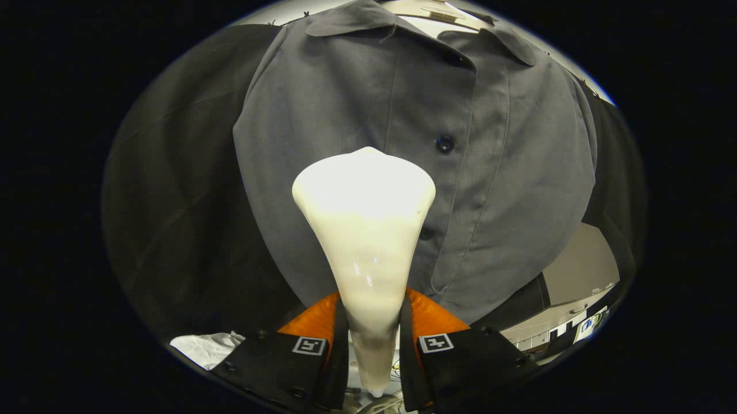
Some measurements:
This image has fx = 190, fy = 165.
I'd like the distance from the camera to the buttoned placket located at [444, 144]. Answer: 5.0 inches
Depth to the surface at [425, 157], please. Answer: 5.3 inches
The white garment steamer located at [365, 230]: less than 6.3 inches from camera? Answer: yes
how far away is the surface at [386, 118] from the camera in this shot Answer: 4.8 inches
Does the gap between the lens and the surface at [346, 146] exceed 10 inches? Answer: no
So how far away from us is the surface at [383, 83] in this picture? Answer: 4.1 inches
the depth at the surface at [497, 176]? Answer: 5.2 inches
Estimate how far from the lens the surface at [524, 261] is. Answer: 7.0 inches
